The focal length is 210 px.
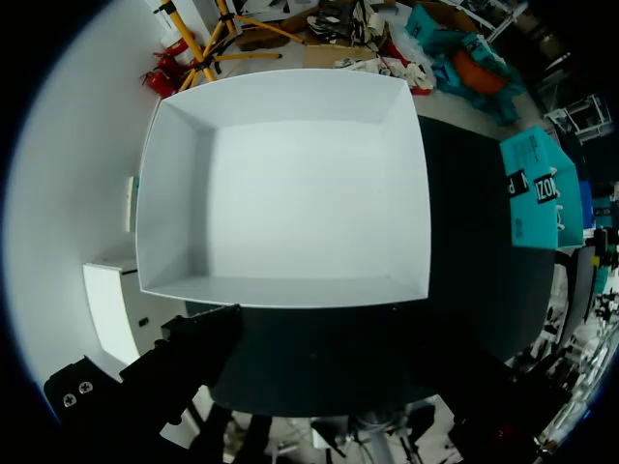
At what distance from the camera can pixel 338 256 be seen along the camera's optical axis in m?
0.34

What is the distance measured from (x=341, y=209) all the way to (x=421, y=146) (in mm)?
171

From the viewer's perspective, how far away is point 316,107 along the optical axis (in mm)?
296

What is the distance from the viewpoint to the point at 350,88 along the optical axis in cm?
23.7

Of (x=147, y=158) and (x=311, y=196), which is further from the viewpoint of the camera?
(x=311, y=196)

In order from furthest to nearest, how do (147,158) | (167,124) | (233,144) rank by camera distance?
(233,144) > (167,124) > (147,158)

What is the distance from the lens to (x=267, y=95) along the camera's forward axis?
0.25 metres

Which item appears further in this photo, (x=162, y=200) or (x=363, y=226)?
(x=363, y=226)

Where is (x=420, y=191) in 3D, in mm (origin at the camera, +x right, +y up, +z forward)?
(126, 54, 219)

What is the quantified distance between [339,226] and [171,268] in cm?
29.7

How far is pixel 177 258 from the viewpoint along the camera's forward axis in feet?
0.97

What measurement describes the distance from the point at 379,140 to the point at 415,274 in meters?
0.25

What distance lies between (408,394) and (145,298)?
0.95 metres

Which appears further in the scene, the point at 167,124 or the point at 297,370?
the point at 297,370

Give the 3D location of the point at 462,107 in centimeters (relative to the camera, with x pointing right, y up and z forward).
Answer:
(123.5, 108.3, 110.8)

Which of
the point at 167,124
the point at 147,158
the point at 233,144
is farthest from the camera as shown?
the point at 233,144

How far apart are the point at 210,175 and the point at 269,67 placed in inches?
53.32

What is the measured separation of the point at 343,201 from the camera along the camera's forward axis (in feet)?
1.12

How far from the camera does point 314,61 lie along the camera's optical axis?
100.7 centimetres

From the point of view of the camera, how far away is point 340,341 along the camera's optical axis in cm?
34.6

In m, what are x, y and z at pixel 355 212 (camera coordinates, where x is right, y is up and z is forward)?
(0.069, 0.043, 0.342)

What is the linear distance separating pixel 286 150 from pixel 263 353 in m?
0.39

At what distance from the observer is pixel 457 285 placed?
34.8 centimetres
